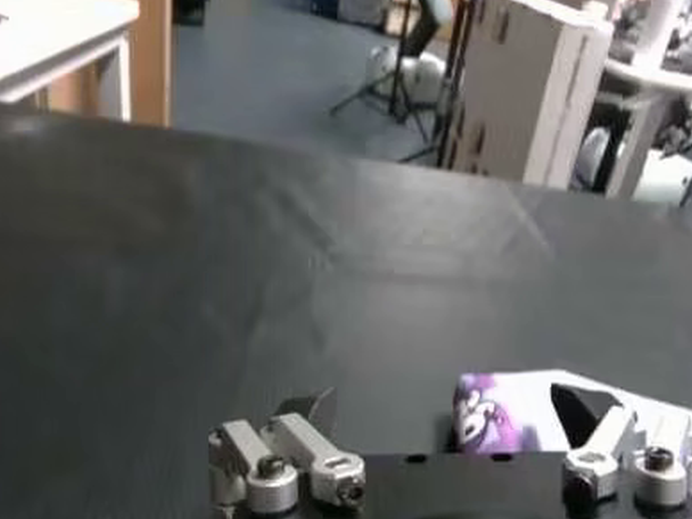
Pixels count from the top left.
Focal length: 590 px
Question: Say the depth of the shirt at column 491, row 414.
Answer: Roughly 23.5 cm.

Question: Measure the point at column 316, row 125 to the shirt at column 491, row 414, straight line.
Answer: Roughly 292.4 cm.

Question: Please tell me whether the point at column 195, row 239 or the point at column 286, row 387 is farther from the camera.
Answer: The point at column 195, row 239.

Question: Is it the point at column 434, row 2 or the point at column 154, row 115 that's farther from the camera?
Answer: The point at column 434, row 2.

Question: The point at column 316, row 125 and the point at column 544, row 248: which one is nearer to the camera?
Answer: The point at column 544, row 248.

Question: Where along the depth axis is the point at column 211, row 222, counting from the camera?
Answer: Roughly 39.7 cm.

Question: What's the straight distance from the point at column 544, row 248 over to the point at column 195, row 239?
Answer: Roughly 24.7 cm.

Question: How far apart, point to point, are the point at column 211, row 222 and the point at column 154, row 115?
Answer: Roughly 171.4 cm.

